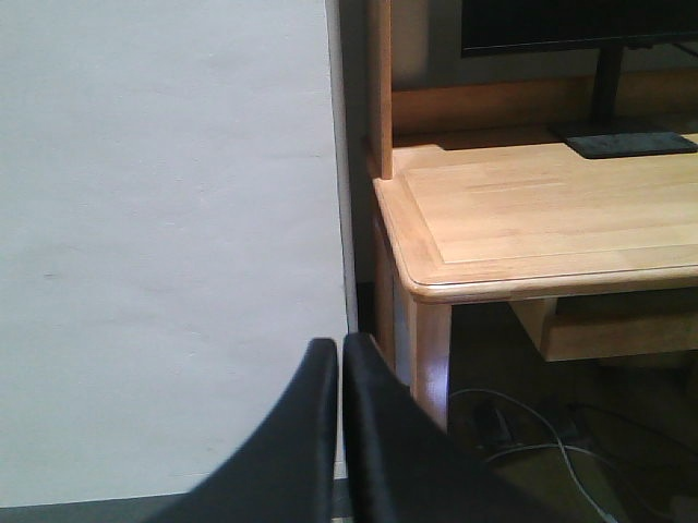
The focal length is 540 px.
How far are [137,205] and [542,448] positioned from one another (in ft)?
3.41

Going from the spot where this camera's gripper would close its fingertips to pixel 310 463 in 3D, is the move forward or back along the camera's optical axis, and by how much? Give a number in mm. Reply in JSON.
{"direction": "back", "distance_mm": 49}

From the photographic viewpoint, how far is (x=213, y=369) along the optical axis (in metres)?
0.93

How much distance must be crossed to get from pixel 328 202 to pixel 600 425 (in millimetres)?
954

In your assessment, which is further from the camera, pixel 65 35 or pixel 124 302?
pixel 124 302

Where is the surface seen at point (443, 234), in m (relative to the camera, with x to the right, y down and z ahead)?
(0.124, -0.005, 0.630)

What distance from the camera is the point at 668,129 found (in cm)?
90.8

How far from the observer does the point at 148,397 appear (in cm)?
95.3

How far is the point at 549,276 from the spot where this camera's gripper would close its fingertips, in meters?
0.47

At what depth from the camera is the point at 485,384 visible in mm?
1449

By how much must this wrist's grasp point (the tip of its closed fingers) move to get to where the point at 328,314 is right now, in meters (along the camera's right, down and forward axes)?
(-0.014, 0.094, 0.772)

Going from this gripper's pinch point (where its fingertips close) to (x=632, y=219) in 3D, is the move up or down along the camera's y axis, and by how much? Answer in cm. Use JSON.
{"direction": "up", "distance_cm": 5.3}

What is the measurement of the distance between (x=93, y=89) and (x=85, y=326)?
1.270 ft

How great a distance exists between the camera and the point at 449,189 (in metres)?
0.75

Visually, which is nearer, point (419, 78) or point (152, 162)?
point (152, 162)

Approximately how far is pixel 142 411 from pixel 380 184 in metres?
0.59

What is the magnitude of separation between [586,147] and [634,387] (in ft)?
2.80

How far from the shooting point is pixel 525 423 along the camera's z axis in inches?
52.16

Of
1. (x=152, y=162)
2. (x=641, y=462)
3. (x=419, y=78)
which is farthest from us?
(x=641, y=462)

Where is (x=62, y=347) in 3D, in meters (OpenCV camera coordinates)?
(-0.451, 0.178, 0.900)

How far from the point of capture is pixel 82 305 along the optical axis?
866mm

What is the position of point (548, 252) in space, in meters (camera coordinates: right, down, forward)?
(0.223, 0.014, 0.578)

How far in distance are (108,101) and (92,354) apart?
431 mm

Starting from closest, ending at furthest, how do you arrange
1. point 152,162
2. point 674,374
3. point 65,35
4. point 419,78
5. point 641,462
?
point 65,35 → point 152,162 → point 419,78 → point 641,462 → point 674,374

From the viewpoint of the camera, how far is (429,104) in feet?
3.20

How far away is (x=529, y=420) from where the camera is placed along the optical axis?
4.362 ft

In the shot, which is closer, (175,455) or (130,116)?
(130,116)
